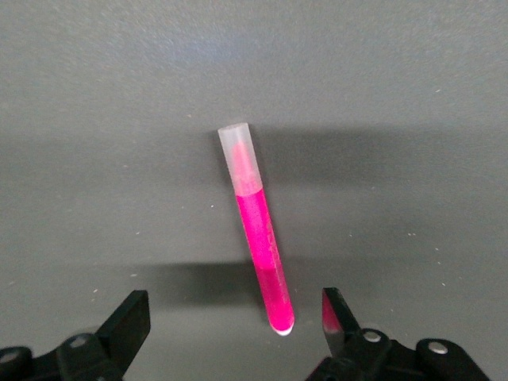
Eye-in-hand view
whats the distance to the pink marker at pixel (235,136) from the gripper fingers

91 mm

